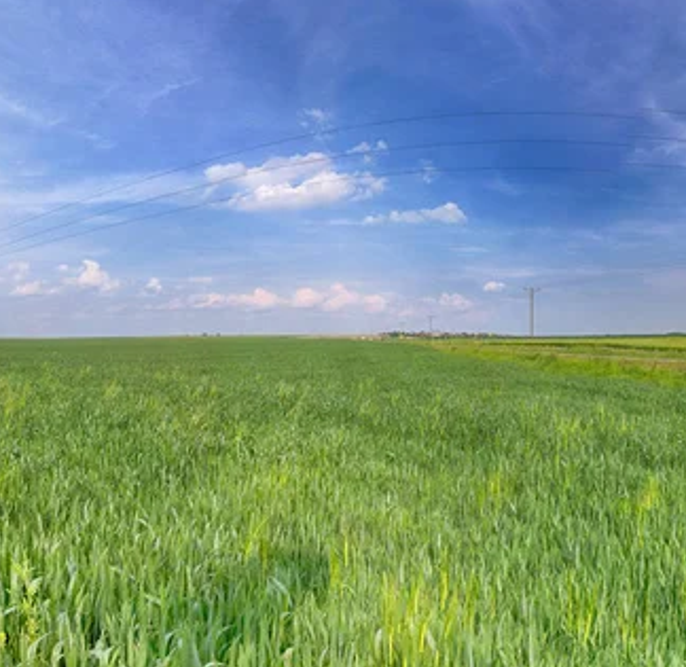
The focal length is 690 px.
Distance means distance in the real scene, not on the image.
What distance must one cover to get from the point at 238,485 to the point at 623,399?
16.2 meters

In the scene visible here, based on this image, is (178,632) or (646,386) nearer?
(178,632)

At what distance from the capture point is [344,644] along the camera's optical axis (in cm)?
303

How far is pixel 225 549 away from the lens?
4.50 meters

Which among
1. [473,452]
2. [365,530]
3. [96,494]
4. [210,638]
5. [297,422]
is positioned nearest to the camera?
[210,638]

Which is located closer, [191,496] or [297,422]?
[191,496]

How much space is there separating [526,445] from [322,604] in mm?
6960

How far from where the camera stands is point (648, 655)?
2967mm

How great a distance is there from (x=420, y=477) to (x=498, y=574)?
3.59 metres

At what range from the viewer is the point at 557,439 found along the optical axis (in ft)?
35.7

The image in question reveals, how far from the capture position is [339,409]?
615 inches

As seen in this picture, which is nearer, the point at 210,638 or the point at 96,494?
the point at 210,638

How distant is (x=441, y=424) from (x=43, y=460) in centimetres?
734

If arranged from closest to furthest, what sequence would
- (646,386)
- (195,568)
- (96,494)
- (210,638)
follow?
(210,638) < (195,568) < (96,494) < (646,386)

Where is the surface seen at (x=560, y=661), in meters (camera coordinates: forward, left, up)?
(2.84, -0.89, -1.36)

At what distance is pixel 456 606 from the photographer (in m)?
3.23

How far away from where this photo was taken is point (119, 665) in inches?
109

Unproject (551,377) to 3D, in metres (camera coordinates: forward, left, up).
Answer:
(32.56, -9.75, -2.17)

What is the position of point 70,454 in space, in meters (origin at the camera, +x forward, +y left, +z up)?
(8.32, 3.35, -1.50)

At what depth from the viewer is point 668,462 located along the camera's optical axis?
9350 millimetres

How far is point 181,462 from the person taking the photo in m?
8.10

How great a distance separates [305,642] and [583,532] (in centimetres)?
303

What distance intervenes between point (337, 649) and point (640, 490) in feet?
16.7
